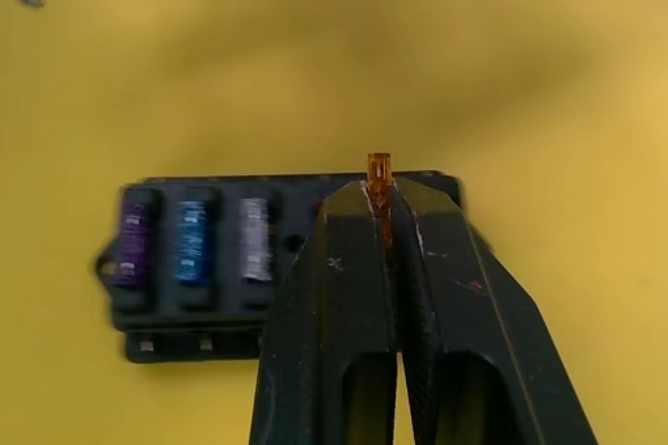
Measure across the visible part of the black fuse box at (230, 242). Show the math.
True span: about 4.7 cm
Endpoints: (229, 177), (233, 358)
Span in the image = sqrt((233 - 229)^2 + (358 - 177)^2) = 181 px
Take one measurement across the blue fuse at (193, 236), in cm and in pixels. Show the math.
True span: about 2.1 cm
Endpoints: (191, 283), (195, 201)
Span in the image = sqrt((195 - 191)^2 + (283 - 201)^2) = 82 px
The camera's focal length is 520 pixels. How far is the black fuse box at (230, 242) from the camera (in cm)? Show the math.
Distance from the camera = focal length * true span / span in the image = 520 * 4.7 / 181 = 13.5 cm
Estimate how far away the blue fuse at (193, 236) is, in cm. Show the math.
Distance from the camera = focal length * true span / span in the image = 520 * 2.1 / 82 = 13.3 cm
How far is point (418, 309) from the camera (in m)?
0.07
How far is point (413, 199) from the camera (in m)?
0.08
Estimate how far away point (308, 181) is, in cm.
14.0
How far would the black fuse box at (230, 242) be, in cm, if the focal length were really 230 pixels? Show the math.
Distance from the camera = focal length * true span / span in the image = 230 * 4.7 / 181 = 6.0 cm
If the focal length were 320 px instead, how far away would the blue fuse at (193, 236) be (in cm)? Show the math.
Distance from the camera = focal length * true span / span in the image = 320 * 2.1 / 82 = 8.2 cm
